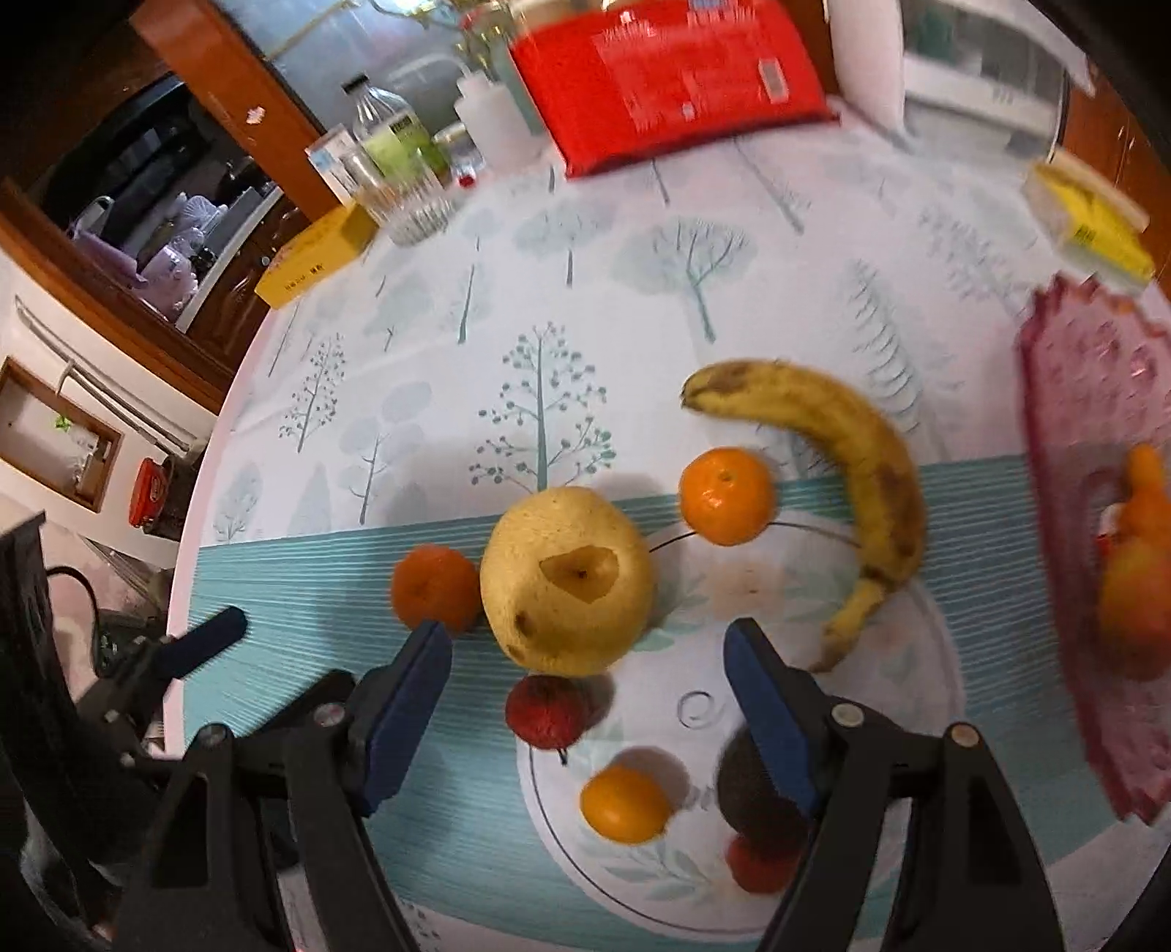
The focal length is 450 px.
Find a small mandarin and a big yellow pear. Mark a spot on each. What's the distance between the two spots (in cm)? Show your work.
Small mandarin: at (727, 496), depth ~ 16.7 cm
Big yellow pear: at (568, 579), depth ~ 15.8 cm
Difference in the image plane ~ 6.7 cm
Depth difference = 16.7 - 15.8 = 0.9 cm
Distance = sqrt(difference in the image plane**2 + depth difference**2) = sqrt(6.7**2 + 0.9**2) = 6.8 cm
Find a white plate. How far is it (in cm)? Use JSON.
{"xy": [909, 653], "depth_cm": 14.7}
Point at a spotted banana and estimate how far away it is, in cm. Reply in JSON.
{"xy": [885, 488], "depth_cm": 15.0}
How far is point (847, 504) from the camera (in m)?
0.179
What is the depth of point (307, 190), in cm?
47.1
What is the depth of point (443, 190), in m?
0.368
